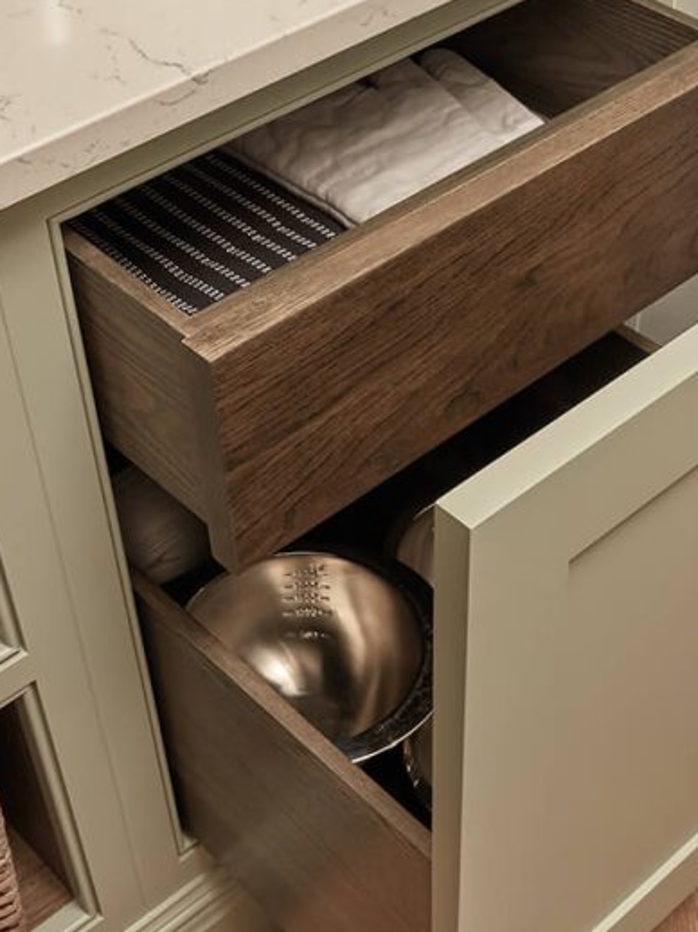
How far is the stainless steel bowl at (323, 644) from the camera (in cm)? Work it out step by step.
Endpoints: (226, 574), (412, 733)
Real size ≈ 18.8 cm
Size in the image = √((412 − 226)² + (733 − 574)²) = 245 px
Focal length ≈ 1600 px
Distance from the camera = focal length × real size ÷ size in the image = 1600 × 18.8 ÷ 245 = 122.8 cm
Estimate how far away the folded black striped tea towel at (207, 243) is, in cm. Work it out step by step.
Endpoints: (70, 226), (345, 229)
Real size ≈ 17.0 cm
Size in the image = √((345 − 70)² + (229 − 226)²) = 275 px
Distance from the camera = focal length × real size ÷ size in the image = 1600 × 17.0 ÷ 275 = 98.9 cm
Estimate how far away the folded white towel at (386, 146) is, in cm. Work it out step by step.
Endpoints: (230, 150), (541, 119)
Real size ≈ 20.0 cm
Size in the image = √((541 − 230)² + (150 − 119)²) = 313 px
Distance from the camera = focal length × real size ÷ size in the image = 1600 × 20.0 ÷ 313 = 102.2 cm
